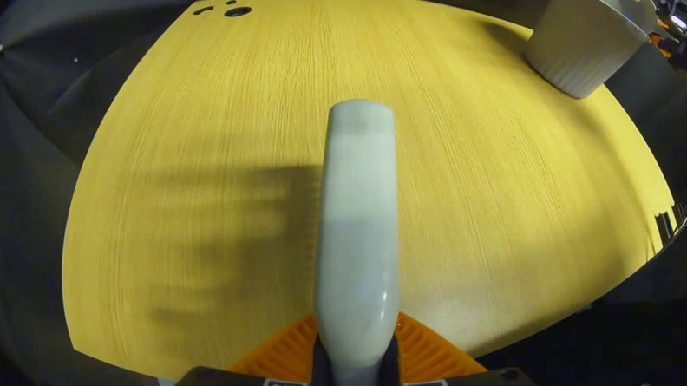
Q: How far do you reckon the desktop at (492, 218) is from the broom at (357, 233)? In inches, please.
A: Around 8.0 inches
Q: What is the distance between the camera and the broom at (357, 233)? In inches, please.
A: Around 4.3 inches
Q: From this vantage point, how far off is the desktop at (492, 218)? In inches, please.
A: Around 9.9 inches
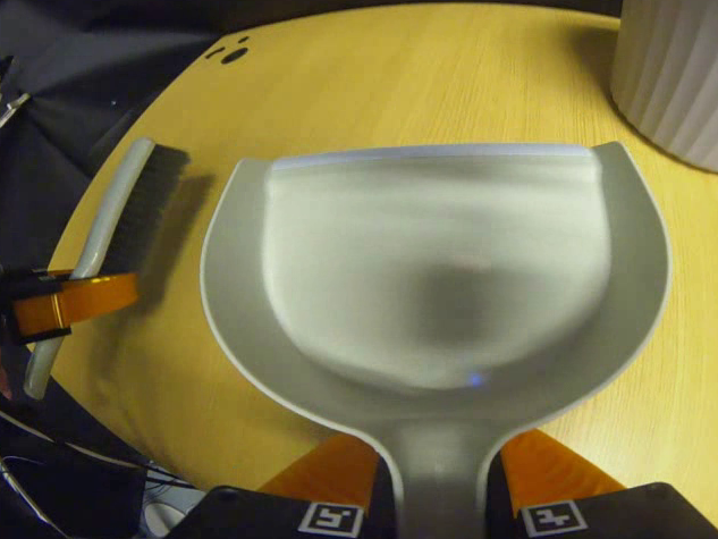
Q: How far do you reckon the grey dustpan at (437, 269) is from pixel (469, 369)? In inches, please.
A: Around 2.1 inches
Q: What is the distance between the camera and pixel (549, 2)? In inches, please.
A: Around 12.6 inches
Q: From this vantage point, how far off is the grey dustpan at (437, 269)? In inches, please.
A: Around 6.5 inches
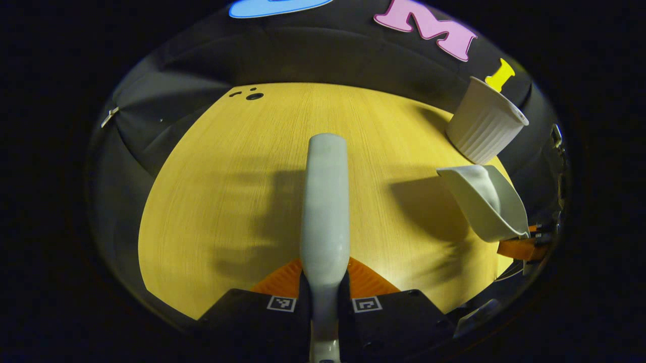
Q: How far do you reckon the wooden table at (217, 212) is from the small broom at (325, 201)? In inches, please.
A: Around 7.1 inches
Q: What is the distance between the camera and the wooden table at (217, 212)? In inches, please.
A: Around 7.7 inches
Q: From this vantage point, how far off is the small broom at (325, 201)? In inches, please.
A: Around 4.5 inches
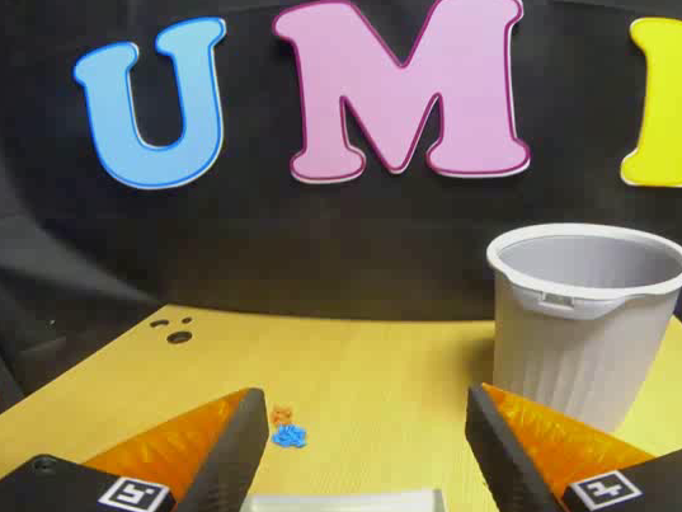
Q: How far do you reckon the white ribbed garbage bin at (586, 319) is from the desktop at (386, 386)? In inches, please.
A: Around 13.5 inches
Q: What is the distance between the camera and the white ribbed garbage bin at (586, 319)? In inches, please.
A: Around 11.0 inches
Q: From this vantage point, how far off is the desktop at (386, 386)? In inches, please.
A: Around 21.9 inches
